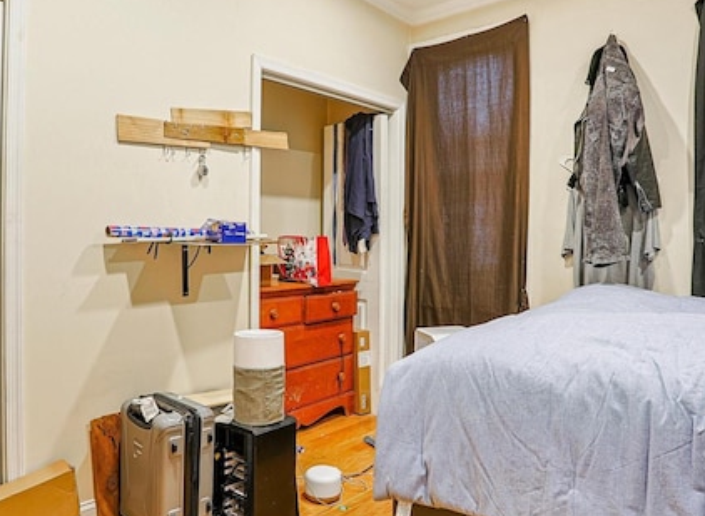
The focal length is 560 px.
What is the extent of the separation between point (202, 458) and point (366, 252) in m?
2.01

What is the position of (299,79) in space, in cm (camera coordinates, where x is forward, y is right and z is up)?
(296, -27, 94)

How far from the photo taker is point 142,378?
239 cm

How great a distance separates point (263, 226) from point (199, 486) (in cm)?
218

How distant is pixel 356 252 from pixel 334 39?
1.42 meters

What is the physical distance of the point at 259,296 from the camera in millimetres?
2994

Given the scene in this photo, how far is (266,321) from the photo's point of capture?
3174 millimetres

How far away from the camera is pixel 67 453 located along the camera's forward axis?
217 centimetres

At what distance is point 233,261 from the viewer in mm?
2709

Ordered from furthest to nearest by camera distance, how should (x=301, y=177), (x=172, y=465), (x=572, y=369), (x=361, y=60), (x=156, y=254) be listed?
1. (x=301, y=177)
2. (x=361, y=60)
3. (x=156, y=254)
4. (x=172, y=465)
5. (x=572, y=369)

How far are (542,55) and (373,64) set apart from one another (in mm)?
997

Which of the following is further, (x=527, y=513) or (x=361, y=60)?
(x=361, y=60)

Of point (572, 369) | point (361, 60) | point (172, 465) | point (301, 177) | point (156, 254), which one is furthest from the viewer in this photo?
point (301, 177)

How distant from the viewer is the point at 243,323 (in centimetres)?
276

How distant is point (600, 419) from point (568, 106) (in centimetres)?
224

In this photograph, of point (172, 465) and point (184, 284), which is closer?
point (172, 465)

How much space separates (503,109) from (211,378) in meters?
2.18

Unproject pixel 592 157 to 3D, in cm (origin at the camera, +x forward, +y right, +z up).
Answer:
(273, 119, 50)

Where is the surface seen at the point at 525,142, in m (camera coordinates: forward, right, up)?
(3.16, 0.99, 0.66)

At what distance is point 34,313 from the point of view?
2.07 m

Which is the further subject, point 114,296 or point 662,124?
point 662,124

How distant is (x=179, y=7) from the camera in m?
2.43

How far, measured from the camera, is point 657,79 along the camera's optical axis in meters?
2.75
